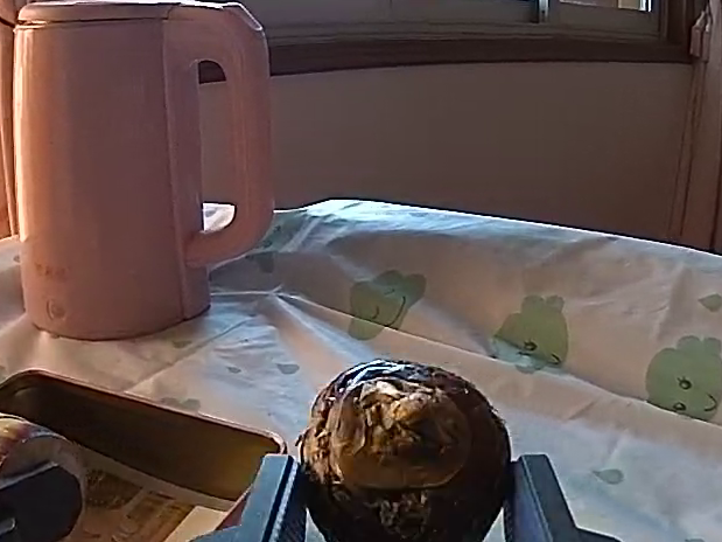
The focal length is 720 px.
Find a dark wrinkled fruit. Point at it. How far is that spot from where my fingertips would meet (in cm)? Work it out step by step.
Where the fingertips would meet: at (405, 486), depth ≈ 12.9 cm
Dark wrinkled fruit: at (400, 445), depth ≈ 11.1 cm
Ahead = object depth − fingertip depth = 11.1 − 12.9 = -1.8 cm
Right of the fingertips ≈ -0.1 cm
Down from the fingertips ≈ -1.2 cm
Distance = √(ahead² + right² + down²) = √((-1.8)² + (-0.1)² + (-1.2)²) = 2.2 cm
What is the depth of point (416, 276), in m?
0.45
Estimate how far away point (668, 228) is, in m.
2.33
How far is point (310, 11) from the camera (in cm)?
135.5
